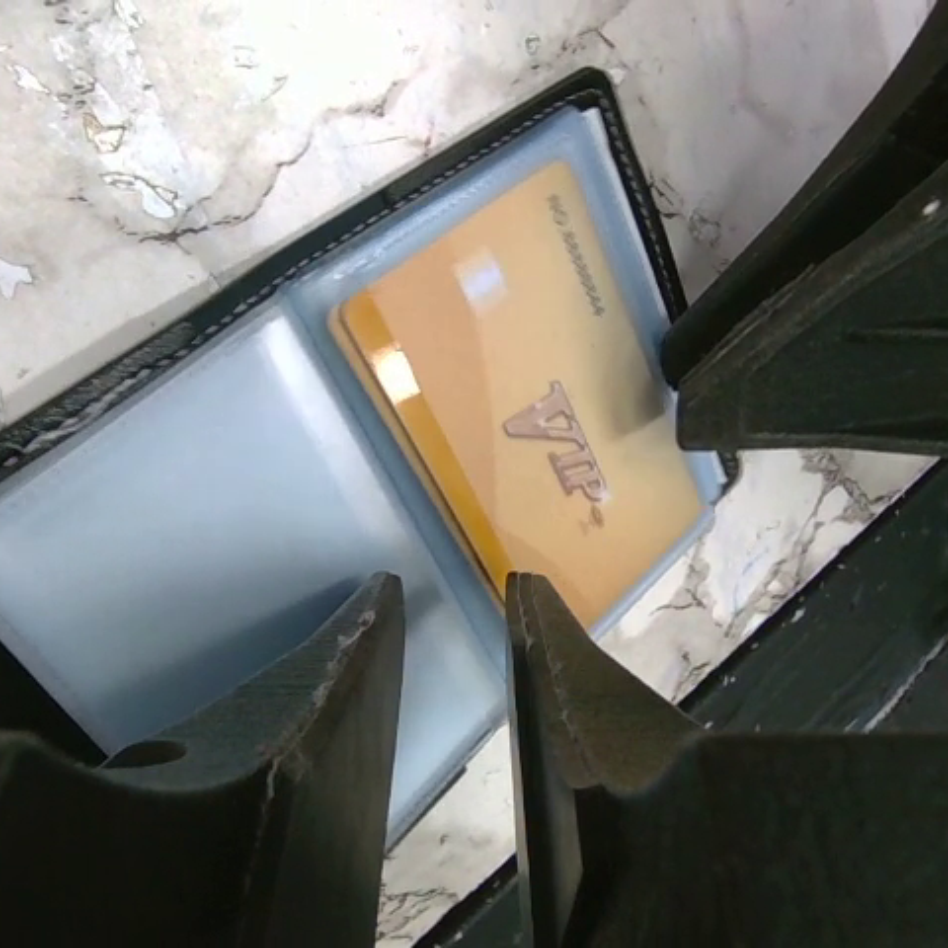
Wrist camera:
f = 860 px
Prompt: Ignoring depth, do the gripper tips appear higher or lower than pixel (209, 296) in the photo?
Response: lower

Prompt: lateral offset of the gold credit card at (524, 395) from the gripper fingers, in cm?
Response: 1.2 centimetres to the right

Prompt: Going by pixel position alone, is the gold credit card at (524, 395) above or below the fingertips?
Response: above

